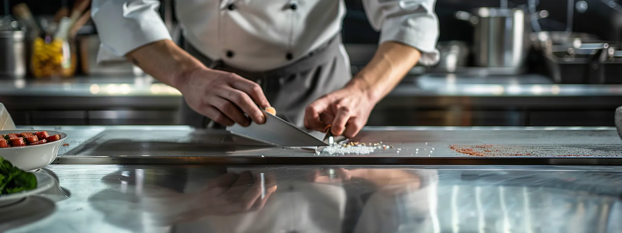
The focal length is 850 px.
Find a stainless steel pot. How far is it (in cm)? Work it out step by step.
Location: (500, 35)
Endpoints: (456, 17), (528, 47)
Apparent size = sqrt((528 - 456)**2 + (47 - 17)**2) = 78 px
Physical size ~ 28.7 cm
Depth = focal length * physical size / apparent size = 850 * 28.7 / 78 = 312.8 cm
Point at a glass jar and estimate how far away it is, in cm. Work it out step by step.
Location: (53, 58)
Endpoints: (31, 56), (77, 59)
Apparent size = sqrt((77 - 31)**2 + (59 - 56)**2) = 46 px
Physical size ~ 16.6 cm
Depth = focal length * physical size / apparent size = 850 * 16.6 / 46 = 306.7 cm
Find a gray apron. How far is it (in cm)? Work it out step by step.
Location: (285, 82)
Endpoints: (182, 104), (350, 68)
Apparent size = sqrt((350 - 182)**2 + (104 - 68)**2) = 172 px
Physical size ~ 39.8 cm
Depth = focal length * physical size / apparent size = 850 * 39.8 / 172 = 196.7 cm
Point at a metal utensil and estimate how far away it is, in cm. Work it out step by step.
Location: (277, 132)
Endpoints: (227, 127), (326, 143)
Apparent size = sqrt((326 - 227)**2 + (143 - 127)**2) = 100 px
Physical size ~ 18.5 cm
Depth = focal length * physical size / apparent size = 850 * 18.5 / 100 = 157.2 cm
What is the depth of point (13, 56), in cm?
303.7
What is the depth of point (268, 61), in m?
1.965
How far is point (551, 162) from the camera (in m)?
1.465
